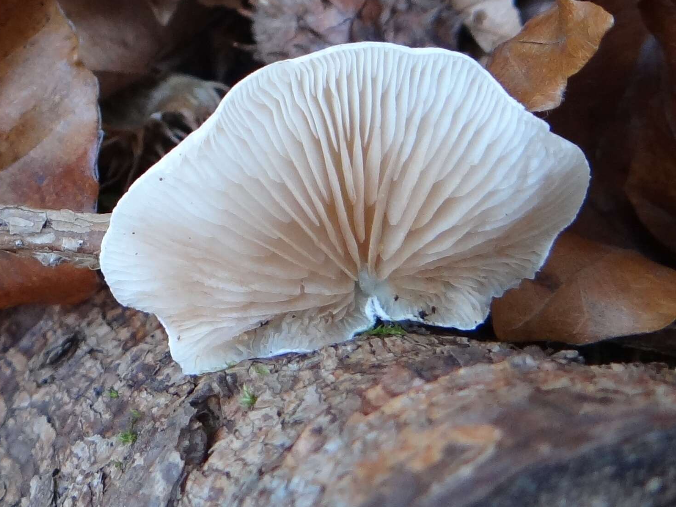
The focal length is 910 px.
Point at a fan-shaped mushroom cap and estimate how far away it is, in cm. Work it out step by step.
Location: (341, 204)
Edge pixels: (105, 271), (576, 147)
Size in pixels = sqrt((576 - 105)**2 + (271 - 147)**2) = 487 px
Actual size ~ 4.1 cm
Distance from the camera = focal length * actual size / size in pixels = 910 * 4.1 / 487 = 7.7 cm
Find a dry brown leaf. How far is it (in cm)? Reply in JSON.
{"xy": [114, 29], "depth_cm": 10.4}
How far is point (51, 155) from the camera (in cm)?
9.3
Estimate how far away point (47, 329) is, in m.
0.093
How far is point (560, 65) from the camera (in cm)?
8.2
